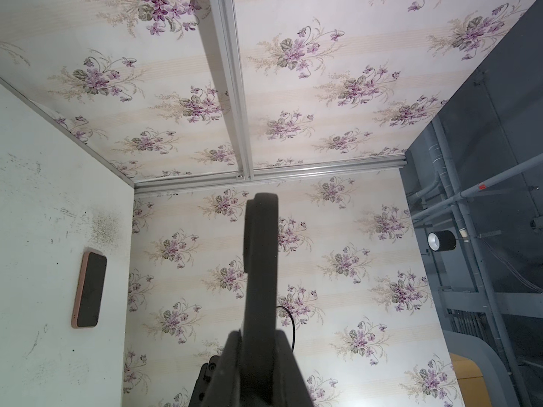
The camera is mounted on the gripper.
(1) quick q: the surface at column 99, row 272 under 860 mm from the cam? Return JSON.
Solution: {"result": true}
(2) Tell me the distance from the camera to the surface at column 176, row 246. [mm] Return JSON.
Solution: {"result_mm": 846}
(3) Say whether the surface at column 317, row 11 sits closer to the lens than the surface at column 170, row 370 does. Return JSON.
Solution: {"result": true}
(4) How far from the camera would you say the surface at column 47, row 151 is? [mm] Return JSON.
Solution: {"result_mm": 466}
